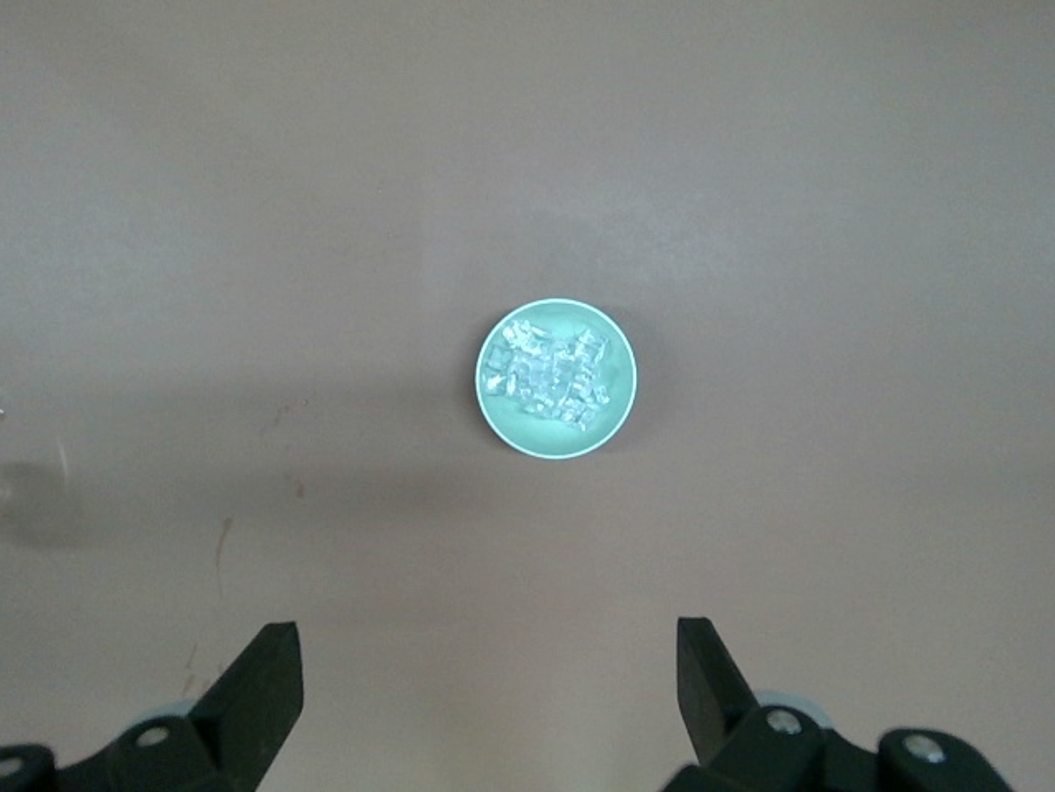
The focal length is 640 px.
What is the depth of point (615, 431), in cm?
54.7
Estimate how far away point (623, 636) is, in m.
0.628
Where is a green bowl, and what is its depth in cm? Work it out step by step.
Pixel: (544, 438)
Opposite edges: (555, 299), (555, 457)
Size in the image = 457 − 299 = 158 px
Actual size ≈ 13.7 cm
Distance from the camera = focal length × actual size / size in the image = 640 × 13.7 / 158 = 55.5 cm
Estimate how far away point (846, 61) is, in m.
0.549
